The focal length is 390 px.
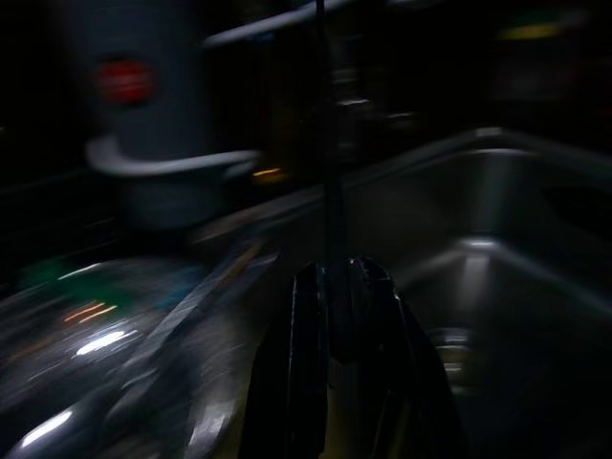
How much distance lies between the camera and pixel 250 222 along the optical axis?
0.45 metres

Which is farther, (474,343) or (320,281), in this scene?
(474,343)

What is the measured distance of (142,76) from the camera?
1.098 ft

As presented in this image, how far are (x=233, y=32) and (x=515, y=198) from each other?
0.46 metres

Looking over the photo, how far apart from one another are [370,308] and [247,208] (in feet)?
1.27

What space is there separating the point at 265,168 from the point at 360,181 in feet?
0.41

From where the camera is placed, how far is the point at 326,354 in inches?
3.02

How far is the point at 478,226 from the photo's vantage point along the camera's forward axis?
0.63 meters

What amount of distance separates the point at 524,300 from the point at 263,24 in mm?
508

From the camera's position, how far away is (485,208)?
24.21 inches

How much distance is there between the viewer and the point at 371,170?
0.52 metres

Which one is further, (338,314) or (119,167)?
(119,167)

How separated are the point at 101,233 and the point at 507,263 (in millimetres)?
570

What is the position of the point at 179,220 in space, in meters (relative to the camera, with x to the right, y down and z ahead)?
(-0.139, -0.005, 0.416)

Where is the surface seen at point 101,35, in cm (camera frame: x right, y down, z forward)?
(-16.8, -15.2, 31.3)

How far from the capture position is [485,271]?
2.020ft

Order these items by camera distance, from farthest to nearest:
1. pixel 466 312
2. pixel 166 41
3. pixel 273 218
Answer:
pixel 466 312
pixel 273 218
pixel 166 41

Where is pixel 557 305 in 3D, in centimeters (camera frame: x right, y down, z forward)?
(34.9, 11.5, 54.7)

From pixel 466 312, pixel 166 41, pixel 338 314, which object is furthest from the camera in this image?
pixel 466 312

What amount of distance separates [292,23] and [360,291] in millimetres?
397

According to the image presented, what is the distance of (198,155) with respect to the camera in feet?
1.30

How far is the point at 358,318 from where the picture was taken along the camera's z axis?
0.09 m

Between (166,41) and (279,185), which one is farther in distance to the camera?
(279,185)
